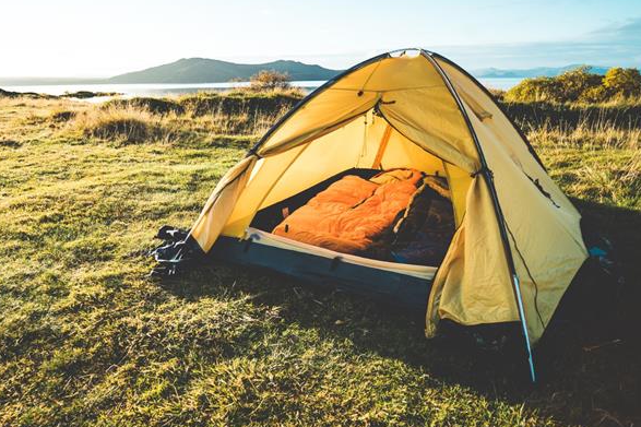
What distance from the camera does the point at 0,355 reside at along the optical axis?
8.82ft

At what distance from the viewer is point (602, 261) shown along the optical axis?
12.4ft

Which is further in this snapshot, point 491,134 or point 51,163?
point 51,163

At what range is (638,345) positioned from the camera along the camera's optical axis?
10.3 ft

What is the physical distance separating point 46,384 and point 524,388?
10.4ft

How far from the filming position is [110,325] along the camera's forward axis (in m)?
3.04

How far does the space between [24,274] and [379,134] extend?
4813mm

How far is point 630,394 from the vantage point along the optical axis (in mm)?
2706

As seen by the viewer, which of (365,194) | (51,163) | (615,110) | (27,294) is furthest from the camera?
(615,110)

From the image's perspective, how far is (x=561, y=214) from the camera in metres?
4.06

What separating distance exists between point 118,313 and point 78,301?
441 millimetres

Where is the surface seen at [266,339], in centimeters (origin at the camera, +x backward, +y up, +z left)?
(-301, -97, 42)

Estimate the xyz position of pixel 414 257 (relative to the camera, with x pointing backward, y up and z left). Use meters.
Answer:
(-3.67, -0.40, -0.84)

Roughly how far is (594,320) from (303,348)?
7.77 ft

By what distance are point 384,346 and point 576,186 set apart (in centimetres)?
500

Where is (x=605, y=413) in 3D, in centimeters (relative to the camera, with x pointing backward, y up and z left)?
(-254, -120, -170)

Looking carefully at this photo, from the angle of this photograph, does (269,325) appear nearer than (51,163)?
Yes

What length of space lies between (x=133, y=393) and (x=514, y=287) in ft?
8.86

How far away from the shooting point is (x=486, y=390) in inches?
105

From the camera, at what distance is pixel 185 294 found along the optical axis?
3474mm

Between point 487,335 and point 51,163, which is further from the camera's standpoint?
point 51,163

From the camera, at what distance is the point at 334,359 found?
2856 mm

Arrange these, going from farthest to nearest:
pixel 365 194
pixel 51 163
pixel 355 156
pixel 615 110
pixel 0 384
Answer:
pixel 615 110
pixel 51 163
pixel 355 156
pixel 365 194
pixel 0 384
